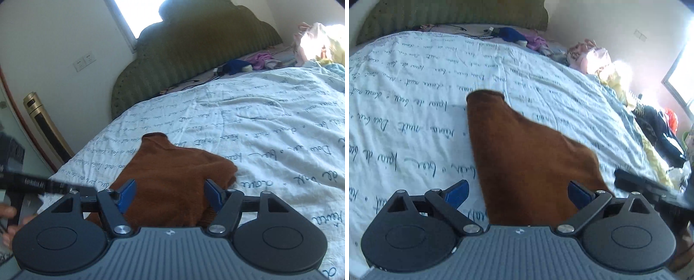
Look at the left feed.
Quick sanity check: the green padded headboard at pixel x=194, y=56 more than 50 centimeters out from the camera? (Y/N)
Y

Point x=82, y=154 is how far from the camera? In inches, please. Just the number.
24.4

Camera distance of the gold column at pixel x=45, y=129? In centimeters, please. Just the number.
88.5

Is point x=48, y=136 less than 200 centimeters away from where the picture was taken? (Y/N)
Y

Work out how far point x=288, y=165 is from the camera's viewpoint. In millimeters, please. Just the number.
189

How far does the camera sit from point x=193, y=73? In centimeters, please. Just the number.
125.1

